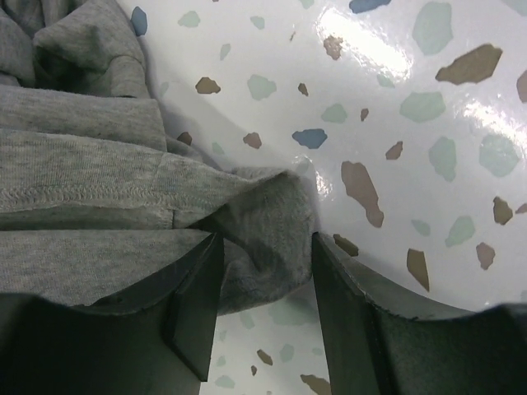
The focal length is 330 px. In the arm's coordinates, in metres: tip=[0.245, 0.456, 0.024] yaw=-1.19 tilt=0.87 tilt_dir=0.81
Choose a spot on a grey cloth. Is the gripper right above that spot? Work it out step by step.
Grey cloth: pixel (103, 195)
Going straight down, the gripper lands at: (272, 239)
Offset right in the image ≈ -0.045 m
Offset up in the image ≈ 0.023 m
Image right, in the arm's axes = (cos(yaw), sin(yaw)) = (cos(-1.19), sin(-1.19)) = (0.372, -0.928)
Image up, in the arm's axes = (-sin(yaw), cos(yaw)) = (0.928, 0.372)
Move = offset right * image right + offset up * image up = -0.045 * (0.372, -0.928) + 0.023 * (0.928, 0.372) = (0.005, 0.050) m
Target = tip + move = (0.245, 0.456) + (0.005, 0.050) = (0.250, 0.506) m
Length of the move = sqrt(0.005^2 + 0.050^2) = 0.050 m
Lined up (within 0.02 m)? 0.050 >= 0.02, so no
